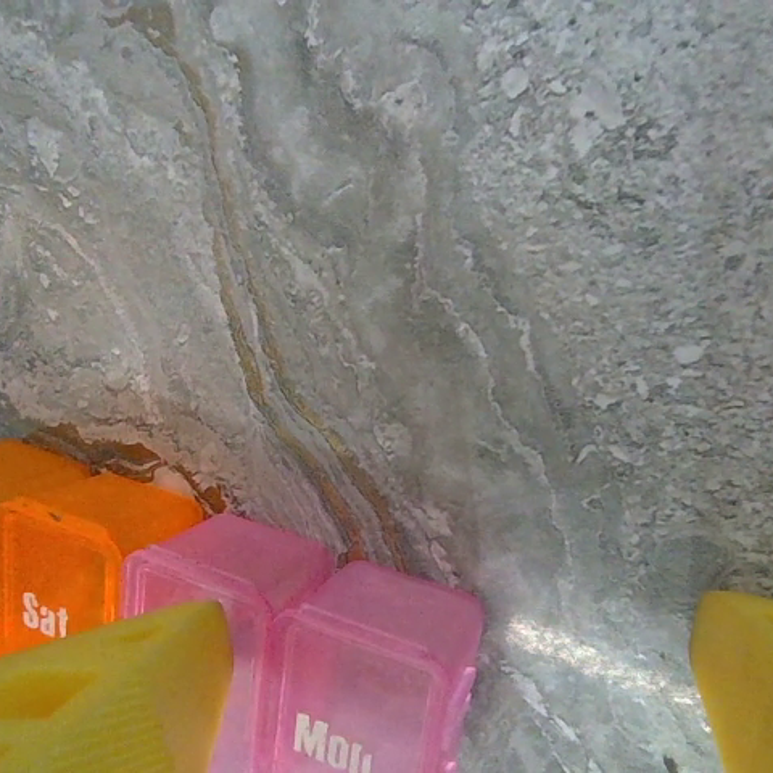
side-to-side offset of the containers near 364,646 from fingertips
14 millimeters left
